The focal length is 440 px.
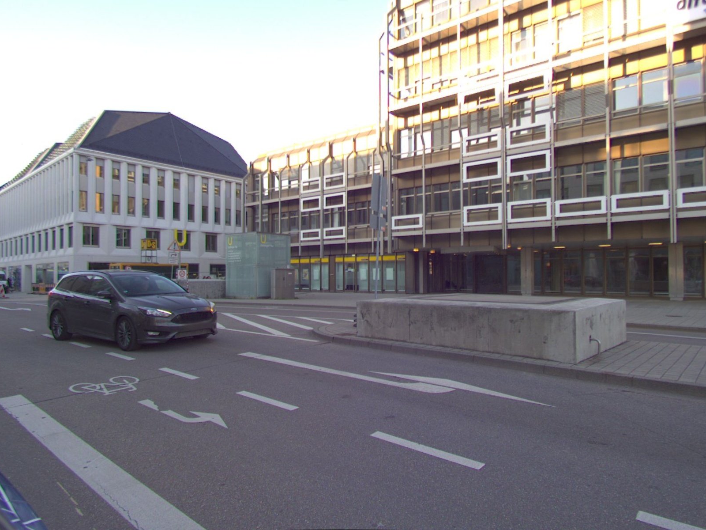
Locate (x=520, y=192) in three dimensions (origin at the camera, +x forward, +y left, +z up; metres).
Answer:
(26.77, -10.14, 4.26)

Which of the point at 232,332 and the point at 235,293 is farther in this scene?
the point at 235,293

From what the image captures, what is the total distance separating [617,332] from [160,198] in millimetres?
46640

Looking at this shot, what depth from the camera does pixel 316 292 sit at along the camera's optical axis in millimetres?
37623

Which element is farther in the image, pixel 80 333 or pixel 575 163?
pixel 575 163

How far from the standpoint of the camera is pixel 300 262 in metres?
38.9

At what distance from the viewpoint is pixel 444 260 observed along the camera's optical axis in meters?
35.2

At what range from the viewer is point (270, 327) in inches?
446

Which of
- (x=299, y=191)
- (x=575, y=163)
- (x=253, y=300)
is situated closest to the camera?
(x=575, y=163)

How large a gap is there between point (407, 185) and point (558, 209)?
32.1ft

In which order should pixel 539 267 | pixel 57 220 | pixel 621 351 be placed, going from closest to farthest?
pixel 621 351 → pixel 539 267 → pixel 57 220

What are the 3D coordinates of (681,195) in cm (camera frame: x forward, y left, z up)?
(1982, -1457, 299)

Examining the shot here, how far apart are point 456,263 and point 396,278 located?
26.0 feet

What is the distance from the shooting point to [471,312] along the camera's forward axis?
6.94 meters

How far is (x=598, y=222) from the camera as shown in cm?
2177

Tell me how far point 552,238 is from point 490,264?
1264 cm

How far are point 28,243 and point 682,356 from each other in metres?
60.5

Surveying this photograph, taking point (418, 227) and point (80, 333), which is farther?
point (418, 227)

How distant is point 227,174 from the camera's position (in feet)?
173

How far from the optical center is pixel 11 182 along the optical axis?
201 feet

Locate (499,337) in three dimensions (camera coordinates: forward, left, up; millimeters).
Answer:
(6634, -2196, -1055)

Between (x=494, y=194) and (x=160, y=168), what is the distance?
112ft

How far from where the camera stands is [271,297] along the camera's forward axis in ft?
91.2
